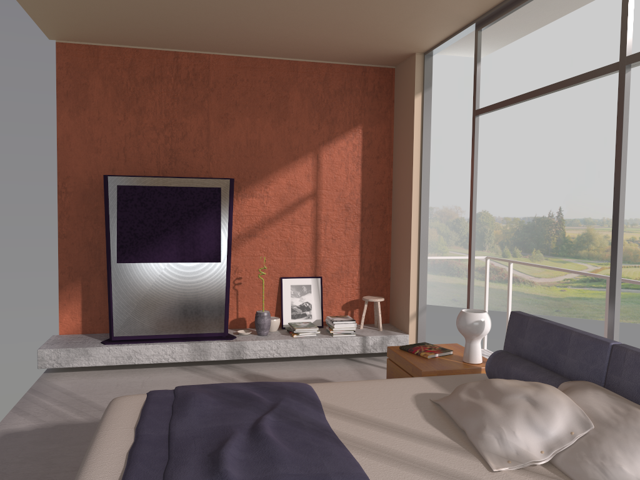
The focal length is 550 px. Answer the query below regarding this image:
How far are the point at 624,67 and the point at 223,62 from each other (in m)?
3.90

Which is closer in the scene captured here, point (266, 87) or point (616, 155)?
point (616, 155)

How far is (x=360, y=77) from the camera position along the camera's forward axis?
20.0 feet

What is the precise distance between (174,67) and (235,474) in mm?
4636

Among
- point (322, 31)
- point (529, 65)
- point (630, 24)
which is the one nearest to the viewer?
point (630, 24)

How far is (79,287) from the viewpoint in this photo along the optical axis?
18.2 feet

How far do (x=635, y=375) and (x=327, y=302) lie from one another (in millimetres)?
3949

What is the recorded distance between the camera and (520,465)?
7.03 feet

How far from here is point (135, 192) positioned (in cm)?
524

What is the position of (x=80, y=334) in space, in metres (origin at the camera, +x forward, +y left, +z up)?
(5.58, 2.40, -0.95)

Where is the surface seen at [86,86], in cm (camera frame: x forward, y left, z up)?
(546, 230, 151)

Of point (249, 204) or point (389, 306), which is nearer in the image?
point (249, 204)

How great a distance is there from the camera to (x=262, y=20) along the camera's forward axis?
15.5ft

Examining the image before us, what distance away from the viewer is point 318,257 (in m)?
6.09

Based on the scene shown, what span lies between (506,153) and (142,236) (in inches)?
736

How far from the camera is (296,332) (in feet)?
18.3

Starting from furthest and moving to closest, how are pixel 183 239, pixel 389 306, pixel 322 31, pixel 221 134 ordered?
pixel 389 306 → pixel 221 134 → pixel 183 239 → pixel 322 31

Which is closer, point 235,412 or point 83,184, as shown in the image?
point 235,412

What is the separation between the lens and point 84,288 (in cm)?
556

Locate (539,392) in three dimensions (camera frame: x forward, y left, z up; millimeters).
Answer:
(2403, -953, -660)

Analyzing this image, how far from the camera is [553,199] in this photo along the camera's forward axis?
20.7m

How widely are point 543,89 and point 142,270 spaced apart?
377 centimetres

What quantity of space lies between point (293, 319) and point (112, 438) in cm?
365
